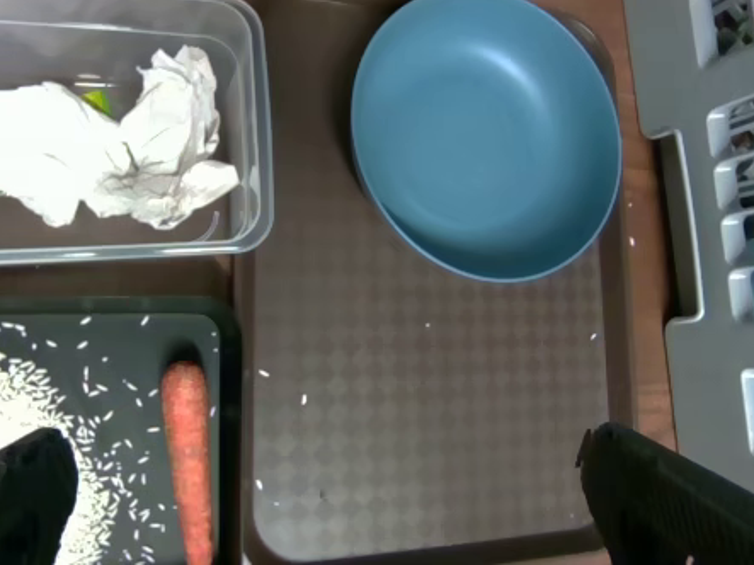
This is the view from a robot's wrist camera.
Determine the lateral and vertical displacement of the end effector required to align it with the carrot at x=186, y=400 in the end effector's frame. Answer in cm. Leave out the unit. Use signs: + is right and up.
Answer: [-7.9, -14.3]
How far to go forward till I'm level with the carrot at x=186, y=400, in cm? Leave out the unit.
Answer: 18.1
